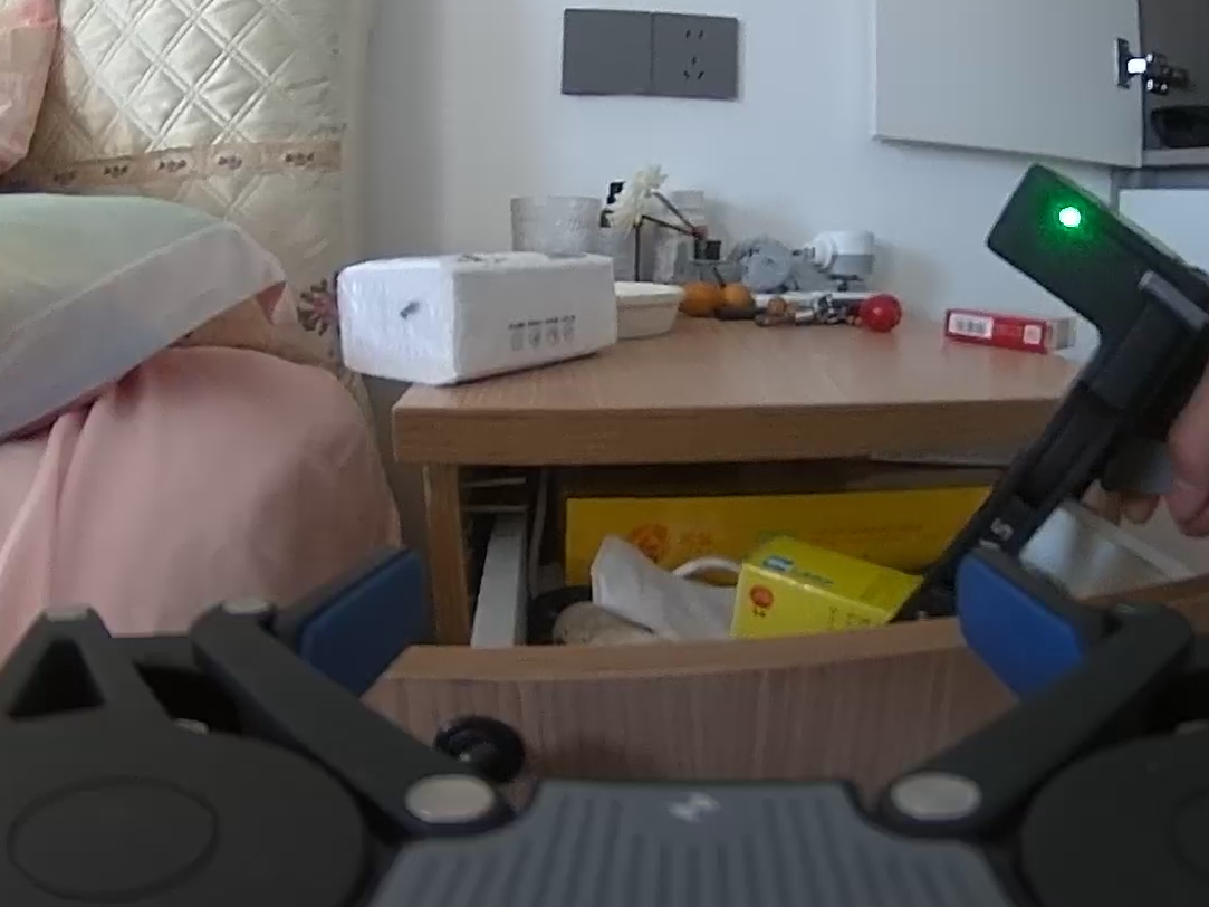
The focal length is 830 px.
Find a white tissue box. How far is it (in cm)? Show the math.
Location: (442, 317)
Edges: (474, 255), (481, 376)
Size in the image = √((481 − 474)² + (376 − 255)²) = 121 px
True size ≈ 5.9 cm
Distance = focal length × true size / size in the image = 830 × 5.9 / 121 = 40.5 cm
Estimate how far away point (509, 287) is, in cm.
40.5
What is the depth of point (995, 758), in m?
0.06
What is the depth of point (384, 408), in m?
0.74
